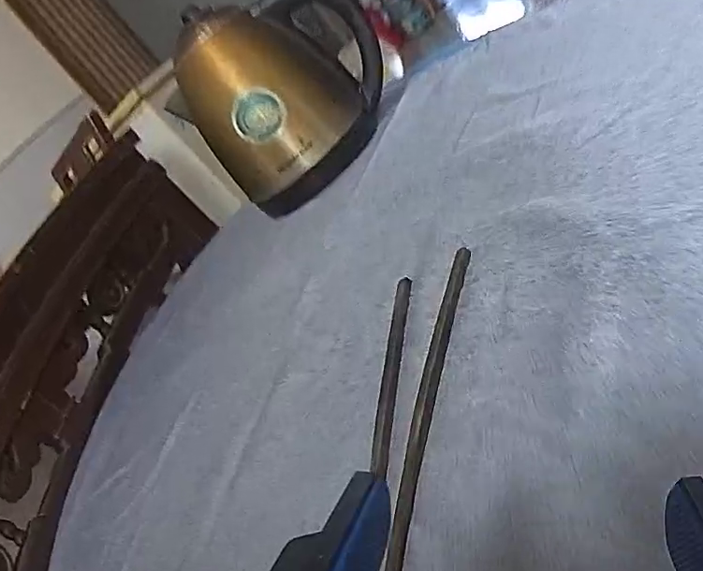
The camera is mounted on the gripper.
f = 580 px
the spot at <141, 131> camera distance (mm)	1646
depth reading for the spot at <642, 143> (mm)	272
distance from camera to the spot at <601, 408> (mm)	185
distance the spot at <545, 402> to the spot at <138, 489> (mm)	360
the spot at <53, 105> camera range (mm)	2166
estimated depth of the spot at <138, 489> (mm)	432
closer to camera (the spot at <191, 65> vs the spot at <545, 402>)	spot at <545, 402>
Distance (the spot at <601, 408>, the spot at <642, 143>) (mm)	163
